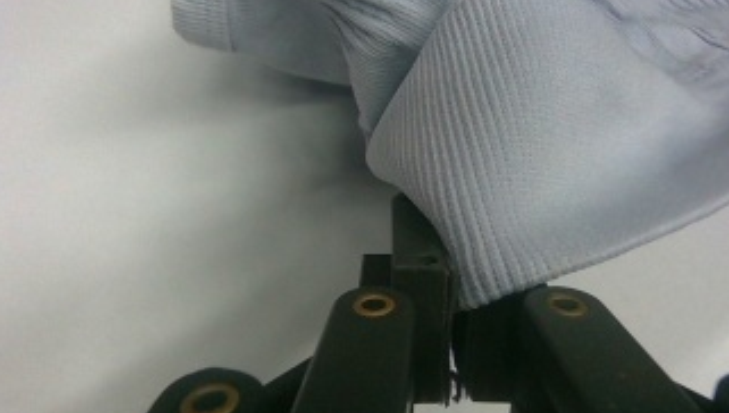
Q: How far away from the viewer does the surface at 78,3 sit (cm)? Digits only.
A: 18.8
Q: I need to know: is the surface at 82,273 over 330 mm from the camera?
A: no
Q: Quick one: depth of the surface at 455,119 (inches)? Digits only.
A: 3.6
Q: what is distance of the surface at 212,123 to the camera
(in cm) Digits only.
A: 17.4
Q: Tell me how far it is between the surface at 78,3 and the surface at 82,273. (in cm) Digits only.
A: 10.8
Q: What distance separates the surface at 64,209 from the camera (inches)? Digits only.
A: 5.9
